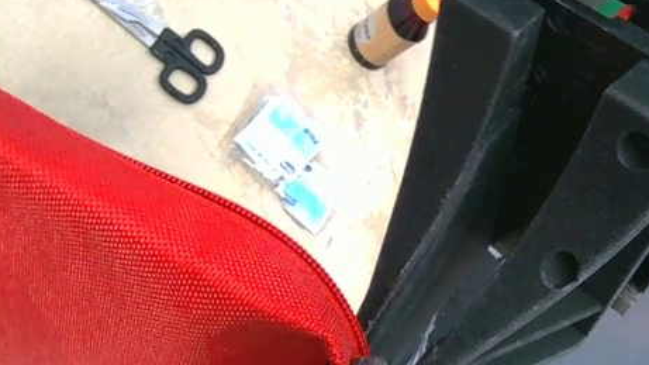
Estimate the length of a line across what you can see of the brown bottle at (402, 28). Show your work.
True size ≈ 4.2 cm
Edge pixels: (383, 4), (415, 44)
Apparent size = √((415 - 383)² + (44 - 4)²) = 51 px
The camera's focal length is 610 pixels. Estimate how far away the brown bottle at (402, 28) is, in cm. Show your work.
Distance = focal length × true size / apparent size = 610 × 4.2 / 51 = 50.2 cm
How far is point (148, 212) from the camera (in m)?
0.136
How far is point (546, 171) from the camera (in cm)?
15.8
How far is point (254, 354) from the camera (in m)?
0.146
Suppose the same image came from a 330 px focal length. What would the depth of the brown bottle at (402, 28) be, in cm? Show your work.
Distance = focal length × true size / apparent size = 330 × 4.2 / 51 = 27.2 cm
